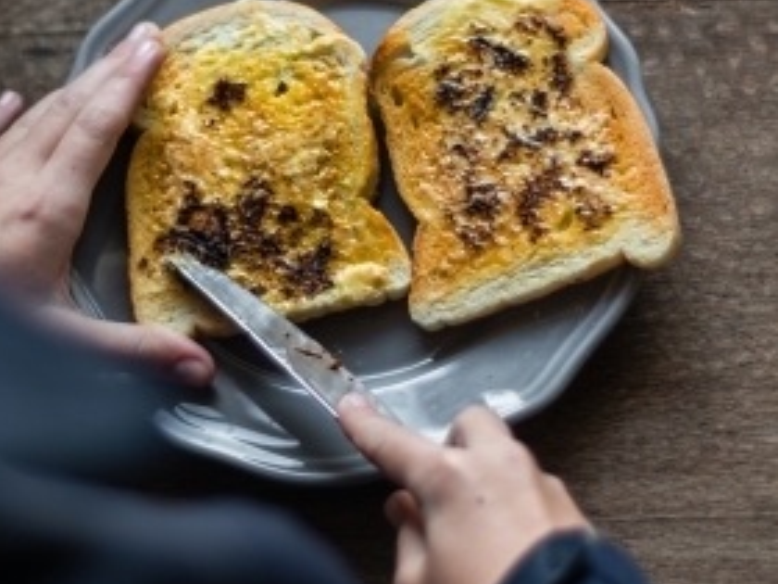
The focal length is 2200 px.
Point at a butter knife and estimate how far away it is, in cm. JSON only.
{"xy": [276, 337], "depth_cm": 97.0}
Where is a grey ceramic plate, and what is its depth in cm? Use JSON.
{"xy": [370, 343], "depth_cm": 99.7}
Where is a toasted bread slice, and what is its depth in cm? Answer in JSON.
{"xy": [515, 148], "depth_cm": 99.0}
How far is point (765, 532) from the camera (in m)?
0.963
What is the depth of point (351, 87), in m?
1.006
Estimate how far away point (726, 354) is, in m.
0.985
